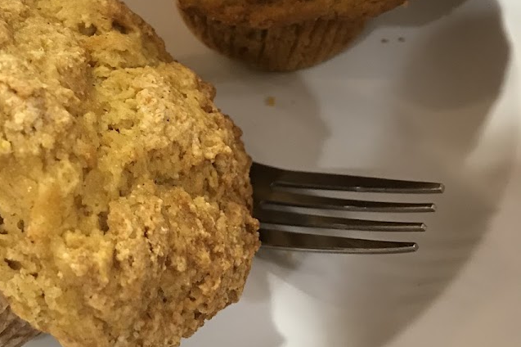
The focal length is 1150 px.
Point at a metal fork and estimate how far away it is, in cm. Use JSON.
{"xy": [305, 198], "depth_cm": 28.1}
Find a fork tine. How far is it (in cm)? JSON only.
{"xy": [336, 182], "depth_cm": 28.2}
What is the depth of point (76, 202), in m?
0.222
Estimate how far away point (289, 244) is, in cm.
27.4
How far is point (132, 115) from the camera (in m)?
0.236
